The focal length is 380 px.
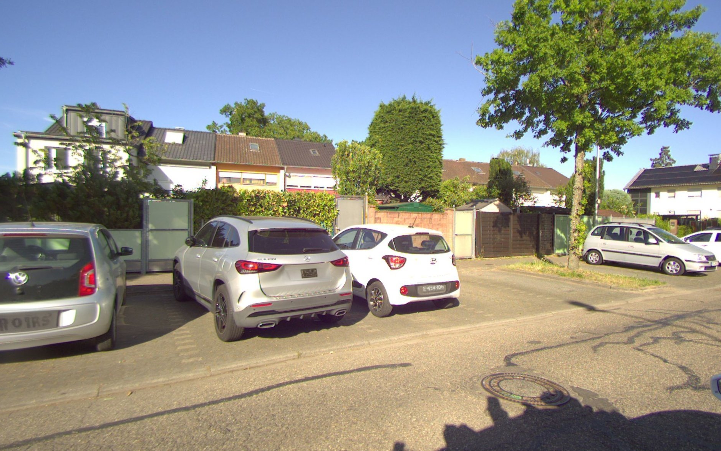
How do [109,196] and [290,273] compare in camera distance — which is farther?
[109,196]

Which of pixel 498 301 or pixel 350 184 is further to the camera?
pixel 350 184

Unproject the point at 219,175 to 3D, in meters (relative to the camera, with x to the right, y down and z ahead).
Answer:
(-10.66, -3.63, 28.56)

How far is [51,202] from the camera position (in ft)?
28.2

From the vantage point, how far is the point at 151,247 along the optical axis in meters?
9.46

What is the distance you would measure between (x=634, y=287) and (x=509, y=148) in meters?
48.9

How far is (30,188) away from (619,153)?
17.3 meters

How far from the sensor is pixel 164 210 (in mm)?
9589

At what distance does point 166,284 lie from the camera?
806 cm

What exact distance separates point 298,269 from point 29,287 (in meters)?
2.85

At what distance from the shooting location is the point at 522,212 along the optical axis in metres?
16.6

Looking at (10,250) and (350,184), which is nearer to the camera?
(10,250)

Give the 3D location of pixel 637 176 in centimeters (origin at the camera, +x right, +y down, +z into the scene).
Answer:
(3804, -646, 5185)

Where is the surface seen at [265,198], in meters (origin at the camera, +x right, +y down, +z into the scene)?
(-2.71, -0.73, 10.81)

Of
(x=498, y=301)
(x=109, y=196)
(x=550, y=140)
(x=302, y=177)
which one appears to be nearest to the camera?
(x=498, y=301)

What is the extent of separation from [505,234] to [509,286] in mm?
7118

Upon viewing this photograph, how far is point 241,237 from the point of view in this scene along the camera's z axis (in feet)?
16.1

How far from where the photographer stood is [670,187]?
4777 cm

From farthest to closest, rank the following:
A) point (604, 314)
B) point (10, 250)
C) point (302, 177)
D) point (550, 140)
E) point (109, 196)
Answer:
point (302, 177) → point (550, 140) → point (109, 196) → point (604, 314) → point (10, 250)

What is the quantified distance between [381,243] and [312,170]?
82.4 ft

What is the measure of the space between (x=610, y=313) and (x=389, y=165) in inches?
592

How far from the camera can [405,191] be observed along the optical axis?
21.0 metres

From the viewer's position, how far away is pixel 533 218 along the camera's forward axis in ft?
55.8
